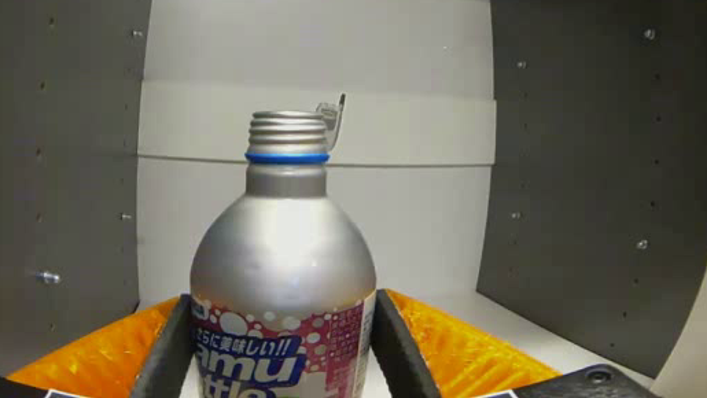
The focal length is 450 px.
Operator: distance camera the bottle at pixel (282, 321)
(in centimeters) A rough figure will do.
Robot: 11 cm
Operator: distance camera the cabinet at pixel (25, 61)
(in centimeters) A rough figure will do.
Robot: 13 cm
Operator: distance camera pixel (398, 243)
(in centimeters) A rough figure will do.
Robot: 41 cm
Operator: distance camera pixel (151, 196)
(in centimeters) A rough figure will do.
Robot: 34 cm
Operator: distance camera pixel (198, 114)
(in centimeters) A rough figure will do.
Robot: 34 cm
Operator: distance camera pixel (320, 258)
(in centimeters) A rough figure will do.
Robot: 12 cm
